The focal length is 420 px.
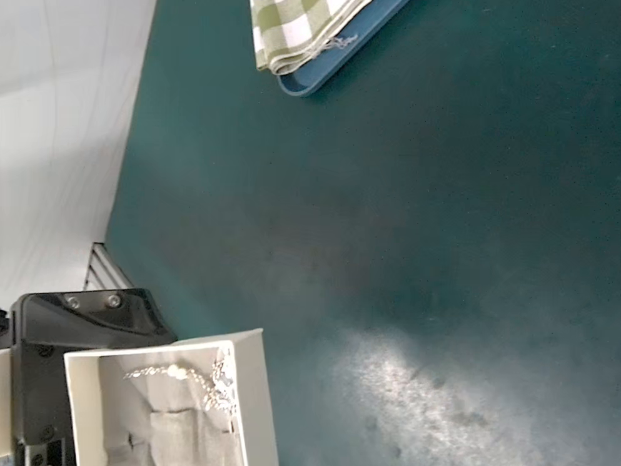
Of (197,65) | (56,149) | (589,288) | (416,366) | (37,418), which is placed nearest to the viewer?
(37,418)

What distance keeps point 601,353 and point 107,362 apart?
25.7 centimetres

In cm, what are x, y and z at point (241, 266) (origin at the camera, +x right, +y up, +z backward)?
(-7.7, -3.5, -45.2)

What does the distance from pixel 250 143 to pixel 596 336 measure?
0.343 metres

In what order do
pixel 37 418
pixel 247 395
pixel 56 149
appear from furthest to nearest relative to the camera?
1. pixel 56 149
2. pixel 37 418
3. pixel 247 395

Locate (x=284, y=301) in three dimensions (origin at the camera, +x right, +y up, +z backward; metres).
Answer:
(-0.026, -0.063, -0.404)

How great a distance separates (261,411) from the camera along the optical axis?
157mm

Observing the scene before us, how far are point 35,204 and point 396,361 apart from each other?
1.993 ft

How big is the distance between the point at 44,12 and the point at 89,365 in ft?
1.946

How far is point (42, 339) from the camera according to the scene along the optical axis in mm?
184

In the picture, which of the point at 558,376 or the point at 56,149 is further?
the point at 56,149

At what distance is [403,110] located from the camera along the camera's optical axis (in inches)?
13.55

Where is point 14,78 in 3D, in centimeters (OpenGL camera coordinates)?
(-41.5, 20.0, -56.9)

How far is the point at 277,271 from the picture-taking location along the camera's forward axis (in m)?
0.415

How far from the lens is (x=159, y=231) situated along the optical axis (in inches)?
22.80

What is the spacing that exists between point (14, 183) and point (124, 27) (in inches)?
10.86

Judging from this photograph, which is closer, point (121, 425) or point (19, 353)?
point (121, 425)

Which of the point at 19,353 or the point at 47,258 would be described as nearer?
the point at 19,353

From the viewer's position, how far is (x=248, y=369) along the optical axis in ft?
0.504

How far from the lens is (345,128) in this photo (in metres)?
0.379

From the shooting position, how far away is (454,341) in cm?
29.5

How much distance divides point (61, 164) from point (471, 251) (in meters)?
0.620

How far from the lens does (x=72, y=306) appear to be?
0.195 metres
